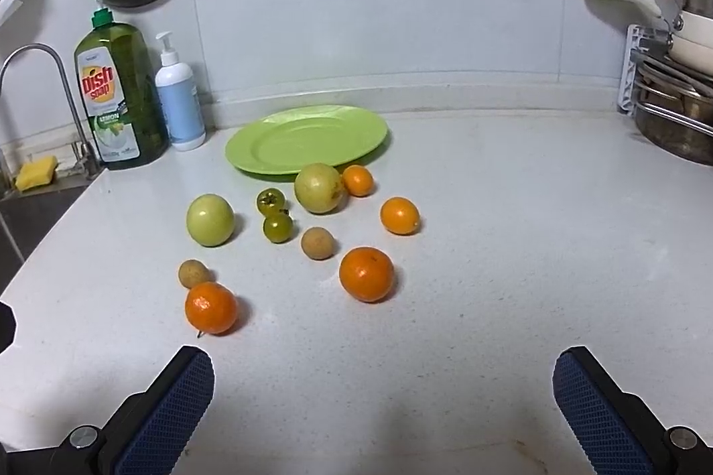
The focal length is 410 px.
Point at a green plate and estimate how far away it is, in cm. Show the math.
Location: (286, 141)
Edge pixels: (225, 155), (385, 123)
Size in pixels = √((385 - 225)² + (155 - 123)²) = 163 px
Actual size ≈ 22.4 cm
Depth = focal length · actual size / size in pixels = 410 · 22.4 / 163 = 56.3 cm
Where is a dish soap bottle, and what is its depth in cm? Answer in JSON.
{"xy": [115, 78], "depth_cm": 47.5}
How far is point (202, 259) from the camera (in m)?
0.371
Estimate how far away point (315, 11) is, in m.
0.568
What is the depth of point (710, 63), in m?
0.420
